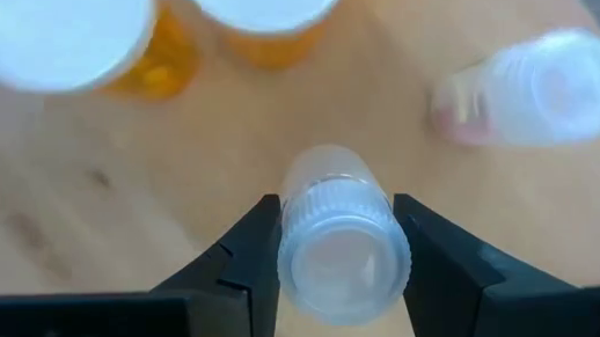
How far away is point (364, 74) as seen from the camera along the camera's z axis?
165mm

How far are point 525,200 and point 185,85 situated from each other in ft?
0.526

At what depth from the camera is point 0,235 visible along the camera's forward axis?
16.5cm

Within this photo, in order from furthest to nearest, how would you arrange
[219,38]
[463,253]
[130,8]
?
[219,38] > [130,8] > [463,253]

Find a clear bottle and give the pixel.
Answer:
(343,249)

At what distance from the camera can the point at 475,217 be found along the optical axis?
17.0cm

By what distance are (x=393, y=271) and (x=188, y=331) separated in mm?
53

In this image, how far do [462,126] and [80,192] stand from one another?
0.161m

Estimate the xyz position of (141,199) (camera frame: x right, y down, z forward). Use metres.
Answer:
(-0.068, 0.013, 0.165)

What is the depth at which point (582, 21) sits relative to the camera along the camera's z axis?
167mm

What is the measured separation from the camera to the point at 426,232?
8.0 cm

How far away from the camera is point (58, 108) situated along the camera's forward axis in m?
0.162

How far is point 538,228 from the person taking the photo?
0.171 metres

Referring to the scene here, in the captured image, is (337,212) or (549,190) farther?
(549,190)

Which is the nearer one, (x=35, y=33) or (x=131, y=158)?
(x=35, y=33)

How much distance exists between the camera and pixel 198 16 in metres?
0.160

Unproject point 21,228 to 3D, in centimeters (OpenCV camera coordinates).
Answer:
(-11.9, 2.6, 16.5)

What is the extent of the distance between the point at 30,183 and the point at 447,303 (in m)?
0.172
